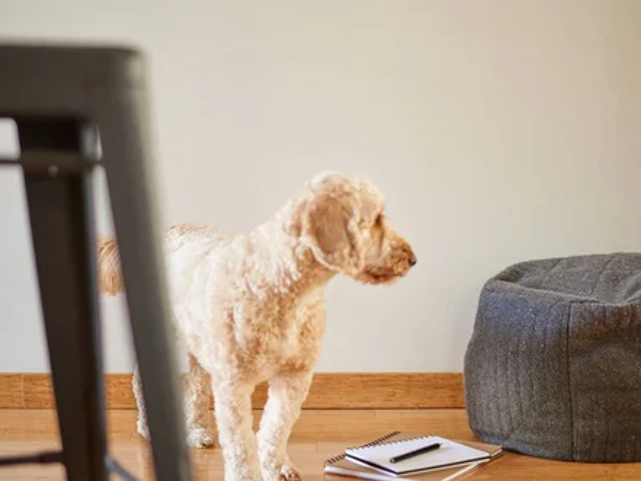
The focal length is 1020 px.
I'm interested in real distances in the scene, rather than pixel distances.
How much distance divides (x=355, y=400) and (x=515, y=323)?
775 millimetres

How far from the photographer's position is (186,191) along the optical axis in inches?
131

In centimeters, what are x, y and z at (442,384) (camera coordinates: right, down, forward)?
(40, 47, 336)

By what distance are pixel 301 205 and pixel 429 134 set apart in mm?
1170

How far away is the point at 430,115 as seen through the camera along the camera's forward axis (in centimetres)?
330

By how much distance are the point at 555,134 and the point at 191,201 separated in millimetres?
1206

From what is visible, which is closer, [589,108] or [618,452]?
[618,452]

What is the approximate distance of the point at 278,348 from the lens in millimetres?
2340

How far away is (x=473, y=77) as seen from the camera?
3.29m

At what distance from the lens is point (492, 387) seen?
283 centimetres

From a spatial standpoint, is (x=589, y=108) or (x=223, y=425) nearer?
(x=223, y=425)

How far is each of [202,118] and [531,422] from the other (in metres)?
1.42

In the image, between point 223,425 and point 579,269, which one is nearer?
point 223,425

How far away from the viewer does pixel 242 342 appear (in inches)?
91.7

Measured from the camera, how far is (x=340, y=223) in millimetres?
2234

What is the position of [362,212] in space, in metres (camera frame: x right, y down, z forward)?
(0.09, -0.06, 2.29)

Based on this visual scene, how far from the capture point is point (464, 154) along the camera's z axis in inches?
130

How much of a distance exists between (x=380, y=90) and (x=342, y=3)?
12.0 inches

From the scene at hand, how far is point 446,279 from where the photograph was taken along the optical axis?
333 centimetres

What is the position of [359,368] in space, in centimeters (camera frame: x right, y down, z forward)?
(13, 42, 336)

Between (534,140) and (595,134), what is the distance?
0.20m
